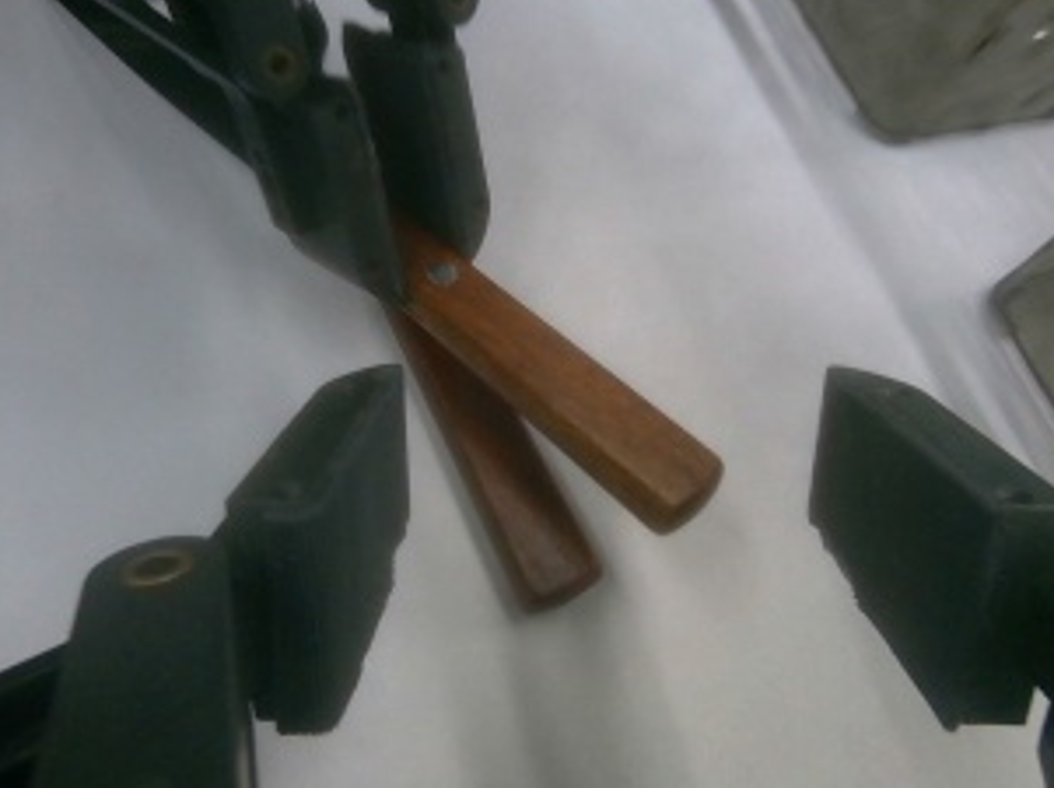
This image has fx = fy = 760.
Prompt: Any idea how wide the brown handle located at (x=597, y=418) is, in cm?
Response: 1.3 centimetres

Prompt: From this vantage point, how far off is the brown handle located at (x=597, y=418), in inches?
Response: 4.3 inches

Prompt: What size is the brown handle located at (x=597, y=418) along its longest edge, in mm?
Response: 69 millimetres

